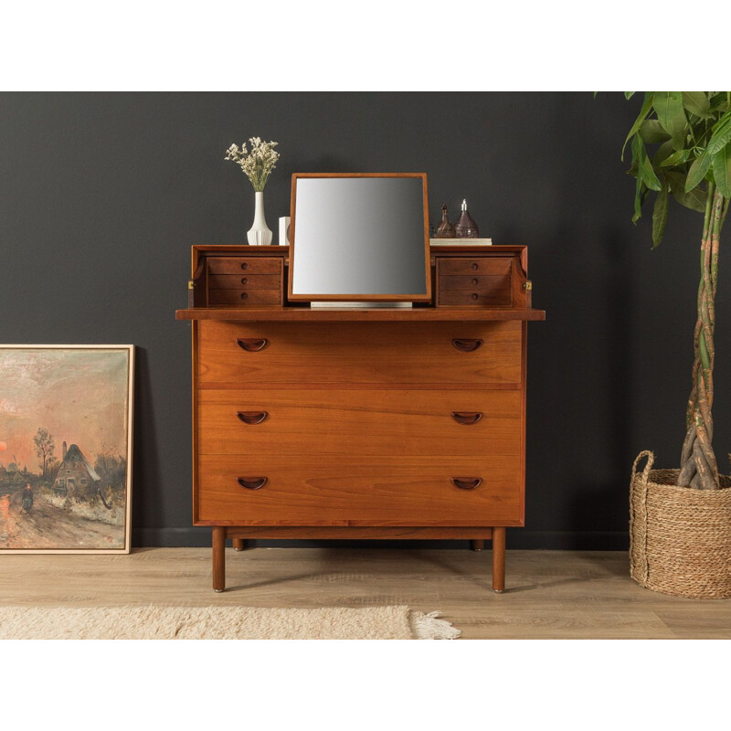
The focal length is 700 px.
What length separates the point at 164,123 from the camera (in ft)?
10.8

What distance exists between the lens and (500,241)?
10.9 ft

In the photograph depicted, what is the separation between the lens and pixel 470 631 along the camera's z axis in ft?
8.06

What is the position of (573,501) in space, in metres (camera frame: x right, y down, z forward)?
(0.99, 0.65, 3.35)

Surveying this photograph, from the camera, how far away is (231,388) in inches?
106

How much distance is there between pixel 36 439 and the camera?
332cm

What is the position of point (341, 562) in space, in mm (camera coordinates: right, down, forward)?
(-109, 884, 3164)

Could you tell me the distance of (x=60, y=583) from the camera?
2914mm

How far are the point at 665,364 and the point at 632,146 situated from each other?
104cm

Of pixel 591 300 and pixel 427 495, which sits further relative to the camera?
pixel 591 300

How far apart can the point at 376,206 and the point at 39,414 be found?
186 centimetres

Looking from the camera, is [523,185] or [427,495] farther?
[523,185]

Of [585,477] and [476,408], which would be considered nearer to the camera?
[476,408]

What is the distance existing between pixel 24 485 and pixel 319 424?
62.5 inches

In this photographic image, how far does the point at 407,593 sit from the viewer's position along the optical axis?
2803 millimetres

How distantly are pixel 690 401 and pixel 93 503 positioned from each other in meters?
2.69

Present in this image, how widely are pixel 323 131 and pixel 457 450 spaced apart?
1620 millimetres

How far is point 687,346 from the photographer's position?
331 centimetres

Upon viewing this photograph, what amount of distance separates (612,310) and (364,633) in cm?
188

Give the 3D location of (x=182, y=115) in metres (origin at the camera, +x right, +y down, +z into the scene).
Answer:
(-0.85, -1.16, 3.28)

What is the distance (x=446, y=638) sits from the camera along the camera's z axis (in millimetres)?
2367
